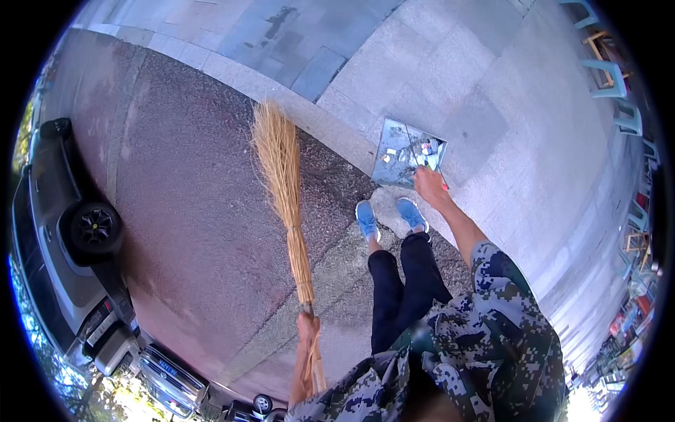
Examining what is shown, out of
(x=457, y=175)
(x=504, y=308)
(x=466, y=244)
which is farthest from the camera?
(x=457, y=175)

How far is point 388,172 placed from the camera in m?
1.077

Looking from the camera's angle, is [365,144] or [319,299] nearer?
[365,144]

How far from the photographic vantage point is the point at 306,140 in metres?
1.055

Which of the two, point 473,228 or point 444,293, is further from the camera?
point 444,293

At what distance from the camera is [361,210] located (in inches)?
45.30

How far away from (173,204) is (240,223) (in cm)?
63.3

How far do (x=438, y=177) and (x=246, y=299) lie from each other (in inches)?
65.03

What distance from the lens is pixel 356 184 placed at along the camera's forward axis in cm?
112.7

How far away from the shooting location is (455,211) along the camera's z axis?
43.3 centimetres

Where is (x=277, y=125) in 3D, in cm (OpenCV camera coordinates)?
(-24.5, -38.7, 80.8)

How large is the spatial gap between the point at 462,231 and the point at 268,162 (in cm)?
70.7

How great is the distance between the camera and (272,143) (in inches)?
30.89

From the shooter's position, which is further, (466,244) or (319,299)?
(319,299)

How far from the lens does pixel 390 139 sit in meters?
1.001

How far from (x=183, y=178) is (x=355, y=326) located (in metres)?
1.689

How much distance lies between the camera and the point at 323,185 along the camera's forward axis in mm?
1150

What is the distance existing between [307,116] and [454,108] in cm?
76.7

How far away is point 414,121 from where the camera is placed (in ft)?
3.080

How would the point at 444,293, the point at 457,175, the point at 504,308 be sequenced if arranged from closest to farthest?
the point at 504,308 < the point at 444,293 < the point at 457,175

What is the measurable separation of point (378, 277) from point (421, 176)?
400 millimetres

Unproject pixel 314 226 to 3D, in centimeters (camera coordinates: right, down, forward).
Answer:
(-13.1, 4.2, 125.0)

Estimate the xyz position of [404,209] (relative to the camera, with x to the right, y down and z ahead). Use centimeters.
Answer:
(36.6, -5.2, 113.1)
